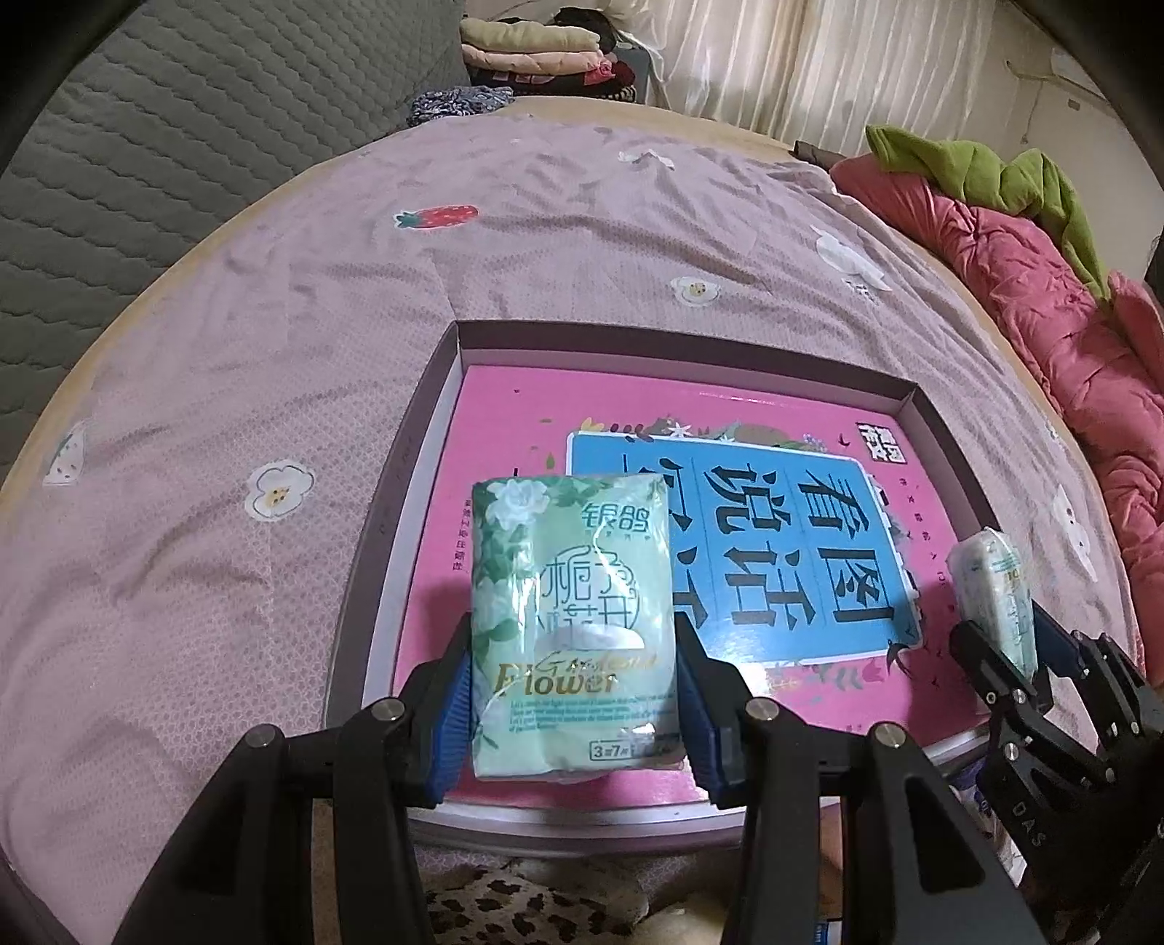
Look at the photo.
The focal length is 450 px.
Question: Would you mind estimating how wide the green tissue pack is, in centimeters?
Answer: 4.6 cm.

Question: In this picture, how far from the camera is the green tissue pack, in centimeters?
Answer: 10.4 cm.

